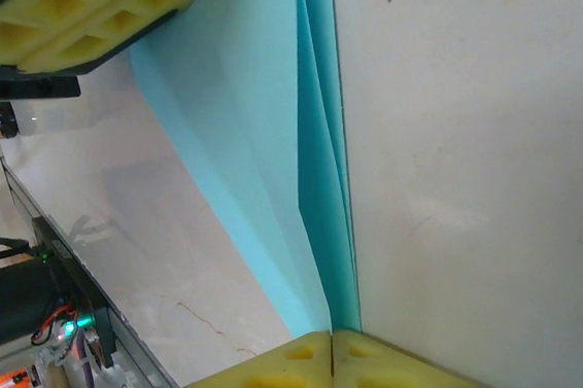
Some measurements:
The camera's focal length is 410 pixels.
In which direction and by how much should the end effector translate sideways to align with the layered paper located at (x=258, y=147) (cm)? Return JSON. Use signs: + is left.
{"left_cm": 1.9}
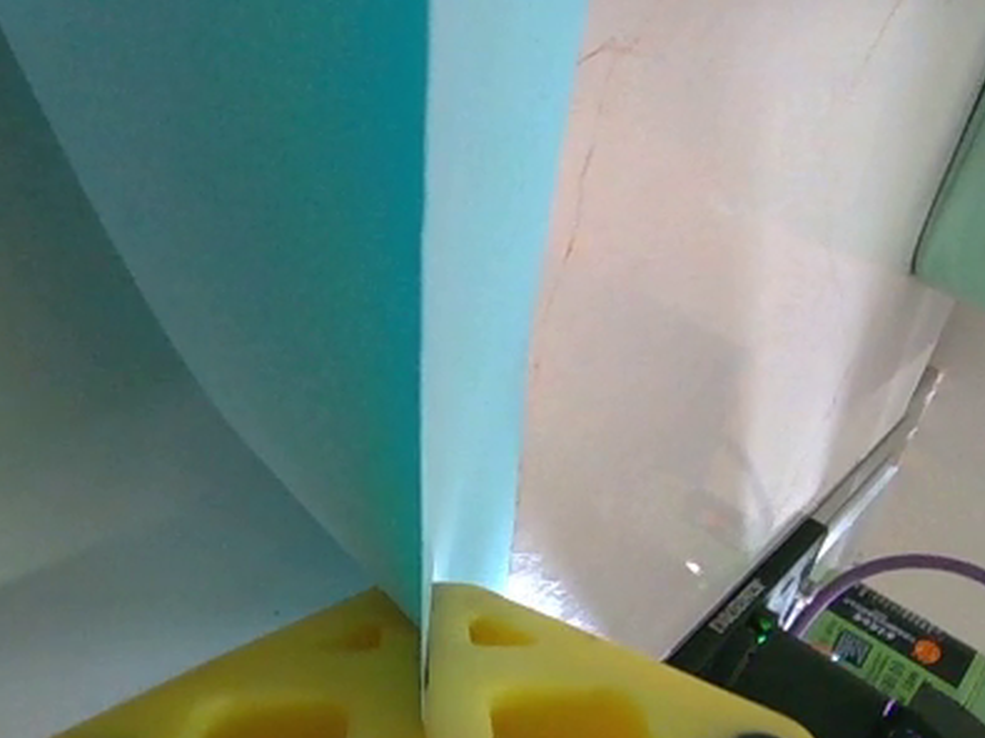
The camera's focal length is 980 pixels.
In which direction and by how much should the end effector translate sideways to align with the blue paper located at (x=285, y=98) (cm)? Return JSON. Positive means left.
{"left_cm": 1.2}
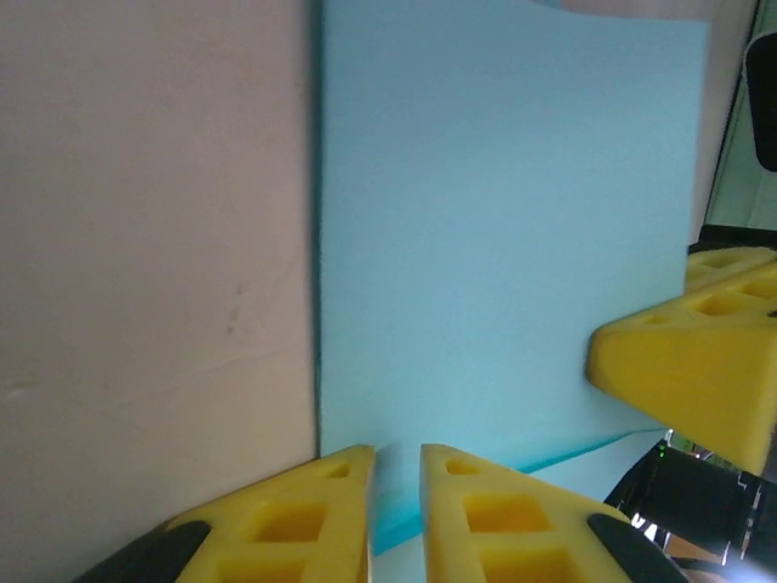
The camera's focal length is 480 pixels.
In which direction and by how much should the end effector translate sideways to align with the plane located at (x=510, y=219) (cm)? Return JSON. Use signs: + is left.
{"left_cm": -2.4}
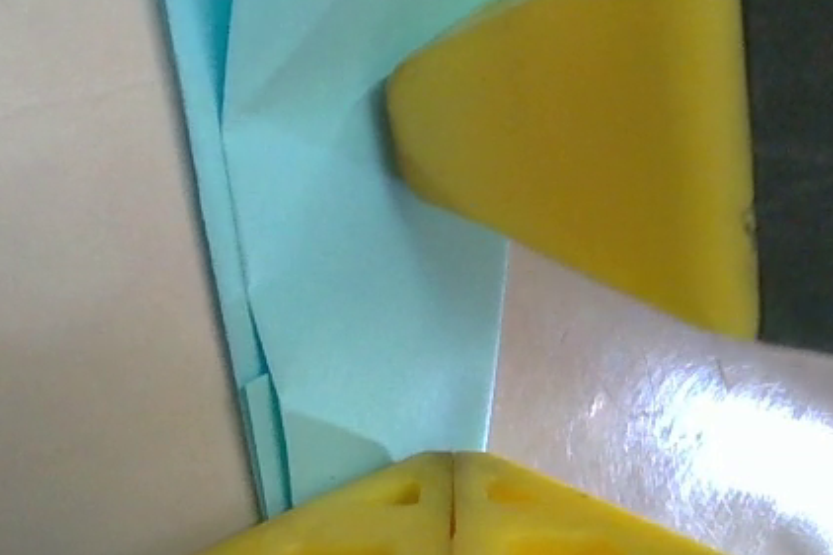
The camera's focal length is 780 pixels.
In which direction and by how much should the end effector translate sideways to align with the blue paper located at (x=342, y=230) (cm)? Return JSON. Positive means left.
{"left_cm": 1.2}
